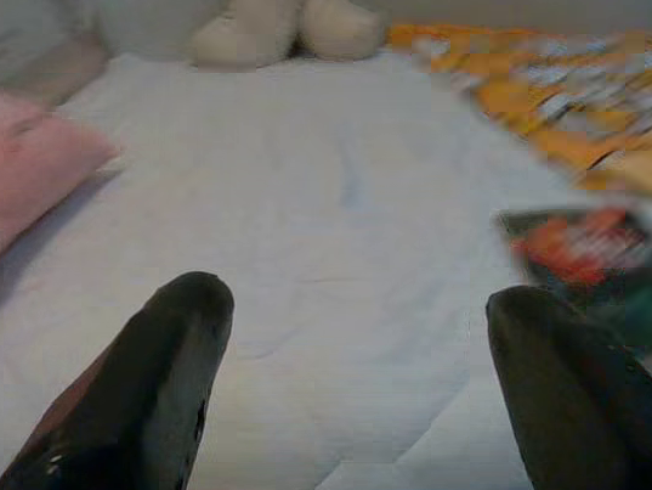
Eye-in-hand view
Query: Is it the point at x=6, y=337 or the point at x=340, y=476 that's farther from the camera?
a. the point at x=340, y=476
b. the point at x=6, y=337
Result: b
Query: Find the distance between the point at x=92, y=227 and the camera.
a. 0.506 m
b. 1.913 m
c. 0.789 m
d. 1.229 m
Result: a
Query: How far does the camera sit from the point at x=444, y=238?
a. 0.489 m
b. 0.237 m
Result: a
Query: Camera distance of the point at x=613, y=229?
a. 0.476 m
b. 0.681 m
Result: a
